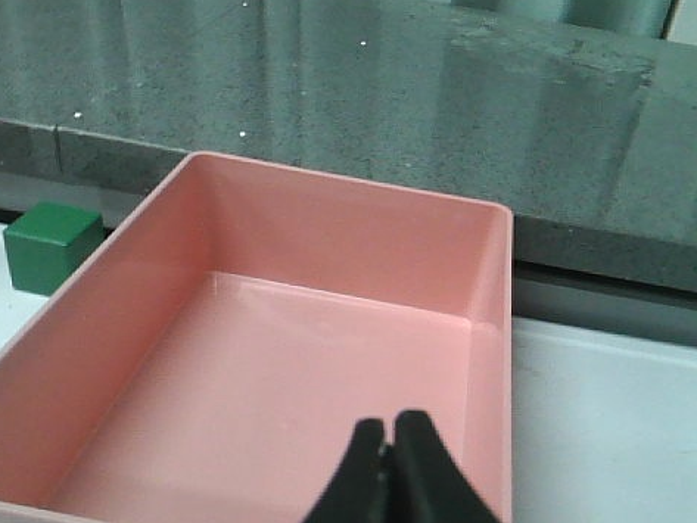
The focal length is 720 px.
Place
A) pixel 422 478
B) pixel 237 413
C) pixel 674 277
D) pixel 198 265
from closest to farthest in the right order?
pixel 422 478 < pixel 237 413 < pixel 674 277 < pixel 198 265

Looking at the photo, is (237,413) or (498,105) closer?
(237,413)

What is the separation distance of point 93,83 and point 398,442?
616 millimetres

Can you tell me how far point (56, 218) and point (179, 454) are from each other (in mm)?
225

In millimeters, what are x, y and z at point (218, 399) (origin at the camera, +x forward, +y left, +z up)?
(461, 81, -87)

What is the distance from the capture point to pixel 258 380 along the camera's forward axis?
1.570 ft

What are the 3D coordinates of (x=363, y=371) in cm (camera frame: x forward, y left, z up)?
(49.3, -1.0, -7.6)

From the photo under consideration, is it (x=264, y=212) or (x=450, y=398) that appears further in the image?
(x=264, y=212)

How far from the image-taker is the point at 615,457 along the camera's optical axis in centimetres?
44.5

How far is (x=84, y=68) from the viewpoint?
0.67m

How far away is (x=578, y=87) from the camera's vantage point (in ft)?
2.54

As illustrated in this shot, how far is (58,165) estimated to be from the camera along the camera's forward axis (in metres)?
0.58

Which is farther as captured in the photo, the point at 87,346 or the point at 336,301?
the point at 336,301

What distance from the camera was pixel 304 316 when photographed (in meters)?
0.54

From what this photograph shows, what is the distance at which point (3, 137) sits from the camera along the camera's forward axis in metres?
0.58

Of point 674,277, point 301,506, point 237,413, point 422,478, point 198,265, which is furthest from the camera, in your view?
point 198,265

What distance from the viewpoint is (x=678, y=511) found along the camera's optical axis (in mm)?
411

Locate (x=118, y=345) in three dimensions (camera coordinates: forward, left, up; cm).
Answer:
(45.0, 13.9, -5.1)

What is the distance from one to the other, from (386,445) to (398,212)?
0.42m

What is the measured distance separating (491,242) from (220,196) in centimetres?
20.3

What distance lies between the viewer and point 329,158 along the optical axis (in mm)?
566

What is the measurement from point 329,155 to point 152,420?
0.24 m

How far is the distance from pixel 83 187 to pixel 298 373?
9.48 inches
